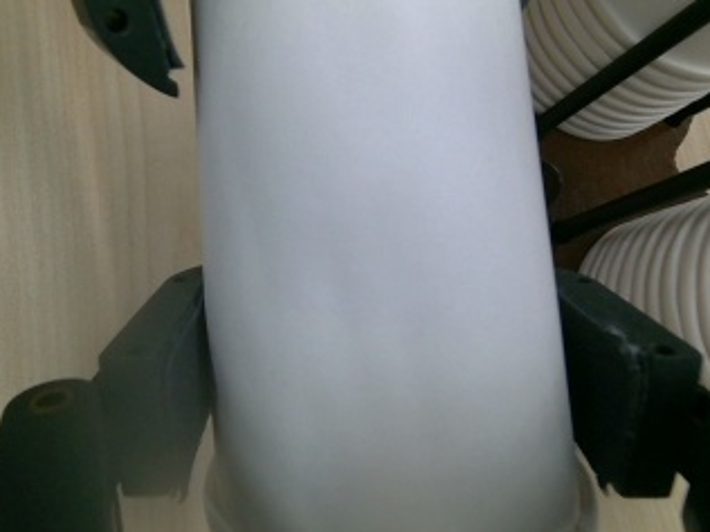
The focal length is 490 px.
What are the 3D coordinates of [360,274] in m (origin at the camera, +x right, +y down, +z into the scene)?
(0.001, 0.001, 0.055)

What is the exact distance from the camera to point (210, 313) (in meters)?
0.068

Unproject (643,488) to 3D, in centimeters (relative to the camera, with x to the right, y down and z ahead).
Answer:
(3.8, 2.9, 6.6)

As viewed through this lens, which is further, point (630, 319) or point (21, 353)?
point (21, 353)

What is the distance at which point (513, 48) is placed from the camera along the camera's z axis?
63 millimetres

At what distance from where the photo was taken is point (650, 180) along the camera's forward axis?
18.7 centimetres

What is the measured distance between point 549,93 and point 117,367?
161mm

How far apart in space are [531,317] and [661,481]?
0.094ft

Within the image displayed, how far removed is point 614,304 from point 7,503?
0.254ft

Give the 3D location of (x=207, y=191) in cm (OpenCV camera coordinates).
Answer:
(-2.0, -1.0, 6.4)

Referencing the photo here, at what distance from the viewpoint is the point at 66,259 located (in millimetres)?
137

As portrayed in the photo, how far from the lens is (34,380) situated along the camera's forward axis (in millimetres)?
128

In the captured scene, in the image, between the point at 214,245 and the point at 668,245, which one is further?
the point at 668,245

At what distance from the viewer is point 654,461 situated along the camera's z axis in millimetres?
64

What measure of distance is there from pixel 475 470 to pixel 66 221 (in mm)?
134

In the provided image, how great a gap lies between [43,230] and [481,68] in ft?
0.433

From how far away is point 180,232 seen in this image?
14.8 cm

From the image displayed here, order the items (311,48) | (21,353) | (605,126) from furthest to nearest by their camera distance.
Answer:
(605,126) → (21,353) → (311,48)

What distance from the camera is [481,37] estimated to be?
59 millimetres

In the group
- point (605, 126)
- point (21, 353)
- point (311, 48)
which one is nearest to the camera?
point (311, 48)

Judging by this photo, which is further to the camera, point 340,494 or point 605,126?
point 605,126

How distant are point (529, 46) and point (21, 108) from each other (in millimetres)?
163

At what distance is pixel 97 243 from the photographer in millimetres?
140
